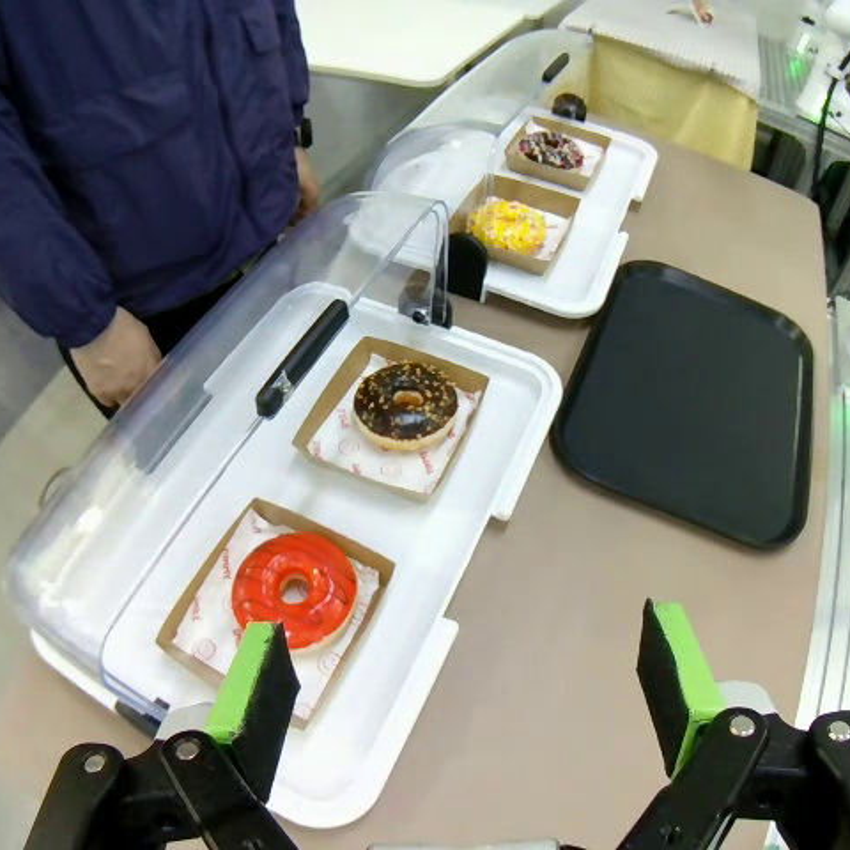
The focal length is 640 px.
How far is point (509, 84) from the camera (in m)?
0.937
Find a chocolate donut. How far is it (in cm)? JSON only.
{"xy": [406, 402], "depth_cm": 57.4}
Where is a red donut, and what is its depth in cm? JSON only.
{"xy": [293, 558], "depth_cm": 47.8}
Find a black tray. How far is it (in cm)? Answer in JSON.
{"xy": [686, 417], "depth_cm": 61.2}
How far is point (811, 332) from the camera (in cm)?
69.6
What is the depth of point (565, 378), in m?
0.638
